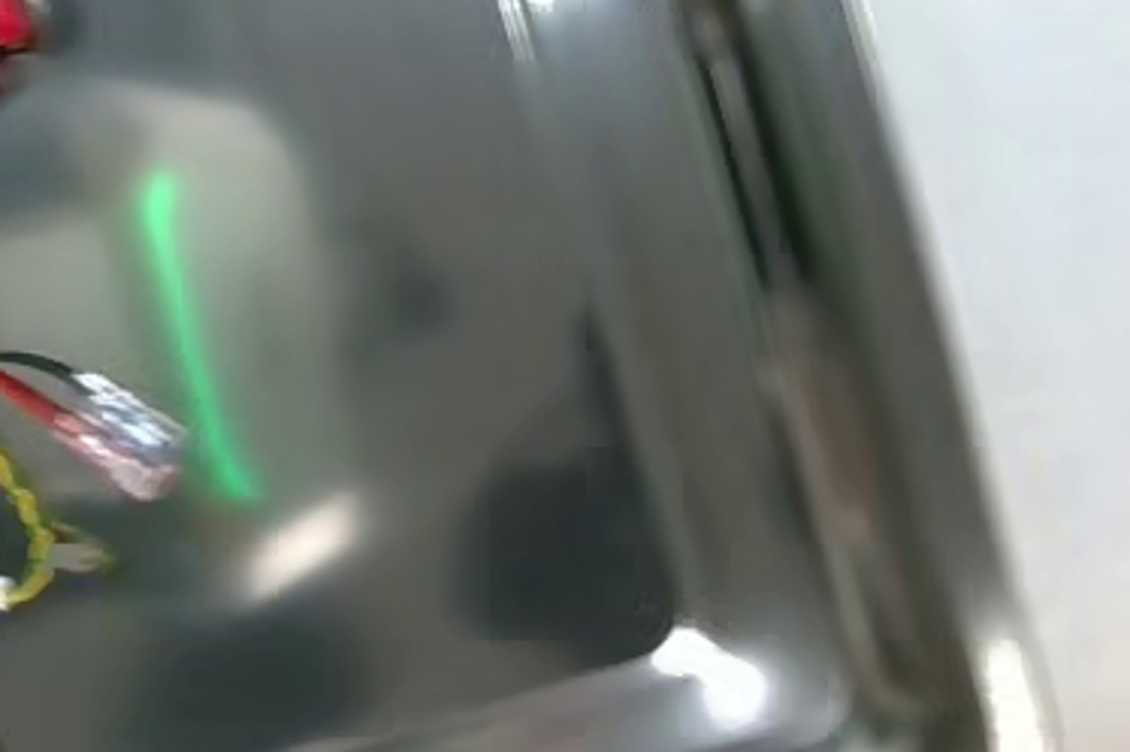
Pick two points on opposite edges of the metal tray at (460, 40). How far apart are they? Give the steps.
Real size ~ 16.4 cm
Edge pixels: (56, 350), (887, 149)
Size in the image = sqrt((887 - 56)**2 + (350 - 149)**2) = 855 px
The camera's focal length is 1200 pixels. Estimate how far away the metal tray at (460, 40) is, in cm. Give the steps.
Distance = focal length * real size / size in the image = 1200 * 16.4 / 855 = 23.0 cm
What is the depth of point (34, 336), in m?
0.237
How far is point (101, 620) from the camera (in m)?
0.242
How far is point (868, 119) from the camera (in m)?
0.202
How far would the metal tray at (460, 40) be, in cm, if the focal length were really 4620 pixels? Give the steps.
Distance = focal length * real size / size in the image = 4620 * 16.4 / 855 = 88.6 cm
